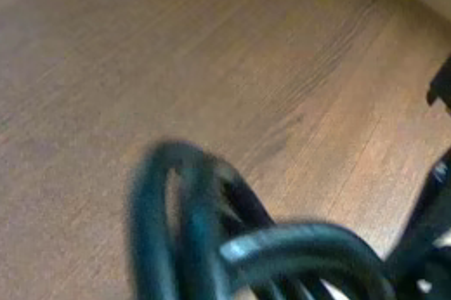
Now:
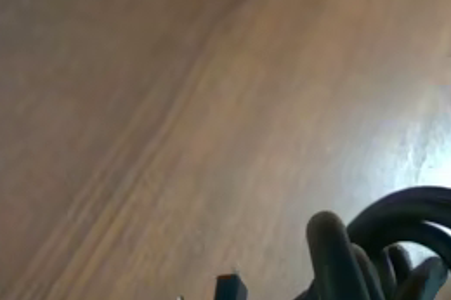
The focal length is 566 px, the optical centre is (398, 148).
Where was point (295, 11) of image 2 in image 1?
[320, 164]
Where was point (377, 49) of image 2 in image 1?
[386, 207]
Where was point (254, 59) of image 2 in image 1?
[280, 203]
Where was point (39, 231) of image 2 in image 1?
out of view
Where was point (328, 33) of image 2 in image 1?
[346, 188]
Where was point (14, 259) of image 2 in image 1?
out of view
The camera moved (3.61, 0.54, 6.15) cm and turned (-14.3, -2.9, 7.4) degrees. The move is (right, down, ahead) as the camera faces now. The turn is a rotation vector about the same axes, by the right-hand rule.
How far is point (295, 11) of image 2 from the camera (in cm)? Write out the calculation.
Same point in image 1: (320, 164)
Lens distortion: small
With the camera's turn undone = (320, 164) rotated by (14.3, 2.9, -7.4) degrees = (341, 30)
Shift in x = 341 - 295 = 46 px
Pixels from centre = 341 - 398 = -57 px
Depth = (focal length * move right - pixels from centre * move ahead) / shift = (566 * 3.61 - (-57) * 6.15) / 46 = (2043.26 - (-350.55)) / 46 = 2393.81 / 46 = 52.0 cm
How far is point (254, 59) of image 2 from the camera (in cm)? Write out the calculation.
Same point in image 1: (280, 203)
Lens distortion: small
With the camera's turn undone = (280, 203) rotated by (14.3, 2.9, -7.4) degrees = (308, 74)
Shift in x = 308 - 254 = 54 px
Pixels from centre = 308 - 398 = -90 px
Depth = (focal length * move right - pixels from centre * move ahead) / shift = (566 * 3.61 - (-90) * 6.15) / 54 = (2043.26 - (-553.5)) / 54 = 2596.76 / 54 = 48.1 cm
